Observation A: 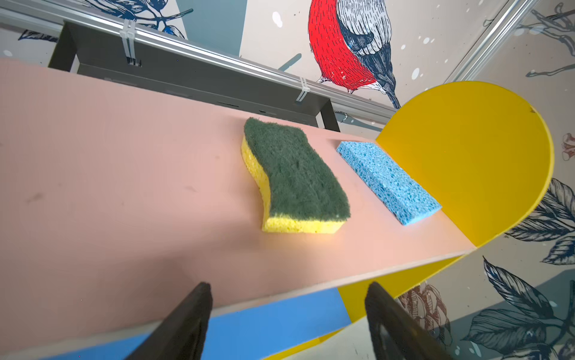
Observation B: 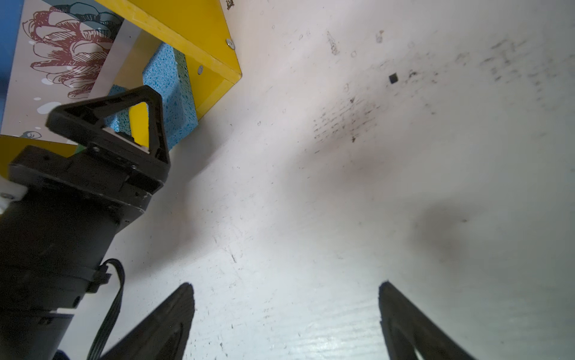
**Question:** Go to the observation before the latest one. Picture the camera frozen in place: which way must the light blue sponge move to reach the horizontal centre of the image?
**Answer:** left

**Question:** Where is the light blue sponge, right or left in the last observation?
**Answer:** left

